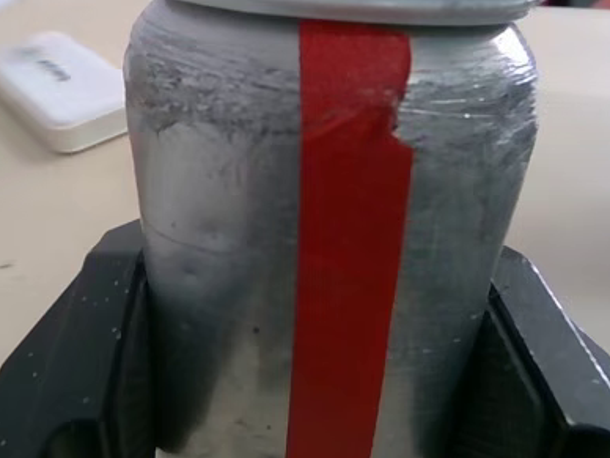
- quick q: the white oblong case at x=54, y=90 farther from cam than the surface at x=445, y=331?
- Yes.
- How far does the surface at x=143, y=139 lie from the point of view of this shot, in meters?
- 0.064 meters.
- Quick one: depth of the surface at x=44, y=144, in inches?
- 18.8 inches.
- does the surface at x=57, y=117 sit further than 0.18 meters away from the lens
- Yes.
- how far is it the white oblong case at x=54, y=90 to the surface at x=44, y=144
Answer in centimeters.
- 5.2 centimeters.
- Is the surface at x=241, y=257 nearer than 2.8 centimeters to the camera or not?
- No.
